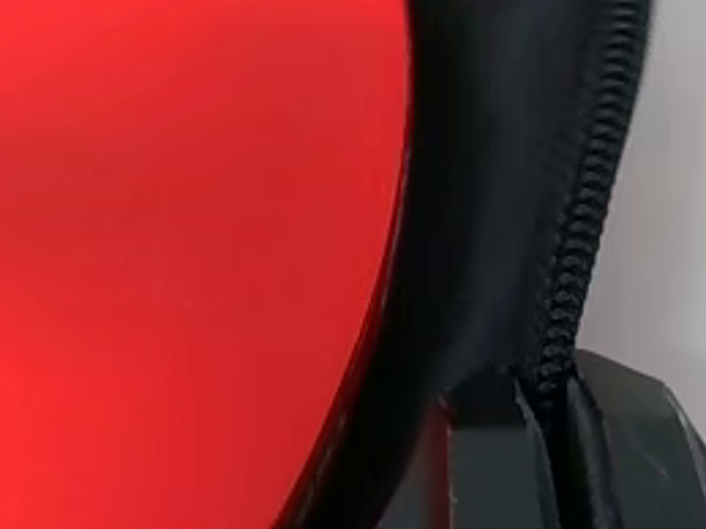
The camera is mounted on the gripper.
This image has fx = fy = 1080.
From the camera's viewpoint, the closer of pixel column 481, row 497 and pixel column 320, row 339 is pixel column 481, row 497.
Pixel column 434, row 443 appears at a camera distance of 0.079 m.
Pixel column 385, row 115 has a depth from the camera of 0.108 m.
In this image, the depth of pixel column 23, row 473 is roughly 0.099 m.
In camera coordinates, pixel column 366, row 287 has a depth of 0.098 m.
